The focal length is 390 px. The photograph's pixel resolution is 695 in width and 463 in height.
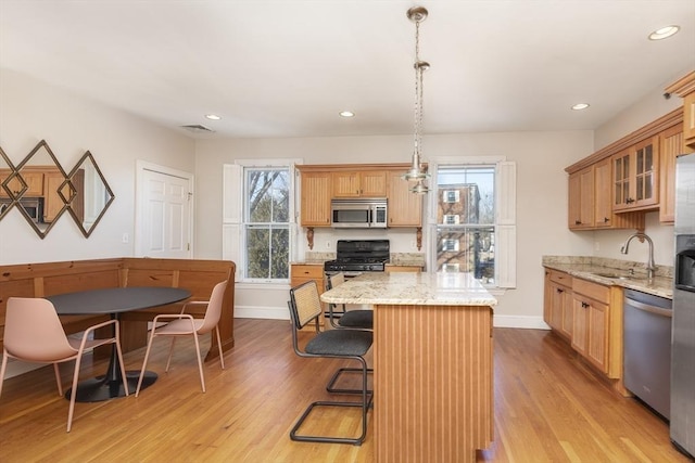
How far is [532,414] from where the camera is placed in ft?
8.61

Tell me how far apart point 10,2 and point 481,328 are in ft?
10.7

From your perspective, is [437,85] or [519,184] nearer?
[437,85]

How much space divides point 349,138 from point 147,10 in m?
3.27

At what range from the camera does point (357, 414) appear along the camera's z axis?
263cm

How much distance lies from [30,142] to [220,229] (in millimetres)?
2554

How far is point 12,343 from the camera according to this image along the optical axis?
96.0 inches

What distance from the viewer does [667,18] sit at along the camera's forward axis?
2.37m

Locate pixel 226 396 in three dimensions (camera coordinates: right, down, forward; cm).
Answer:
(-91, 124, 291)

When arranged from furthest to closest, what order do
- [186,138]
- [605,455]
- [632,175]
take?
[186,138] > [632,175] > [605,455]

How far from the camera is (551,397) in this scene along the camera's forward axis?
2902mm

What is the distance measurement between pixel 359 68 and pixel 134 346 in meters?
3.59

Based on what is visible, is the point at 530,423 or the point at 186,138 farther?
the point at 186,138

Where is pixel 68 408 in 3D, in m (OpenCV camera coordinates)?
(-1.94, 1.23, 2.70)

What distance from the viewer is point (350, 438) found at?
230 cm

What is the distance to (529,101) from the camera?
152 inches

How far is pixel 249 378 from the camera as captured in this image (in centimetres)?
325

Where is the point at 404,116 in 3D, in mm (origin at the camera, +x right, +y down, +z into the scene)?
(649, -1310, 4418)

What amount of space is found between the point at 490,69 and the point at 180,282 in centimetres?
356

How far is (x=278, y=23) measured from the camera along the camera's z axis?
2477 millimetres

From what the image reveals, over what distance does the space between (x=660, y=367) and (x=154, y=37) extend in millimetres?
4006

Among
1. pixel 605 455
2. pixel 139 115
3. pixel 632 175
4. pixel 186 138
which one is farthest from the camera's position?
pixel 186 138

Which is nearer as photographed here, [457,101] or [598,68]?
[598,68]
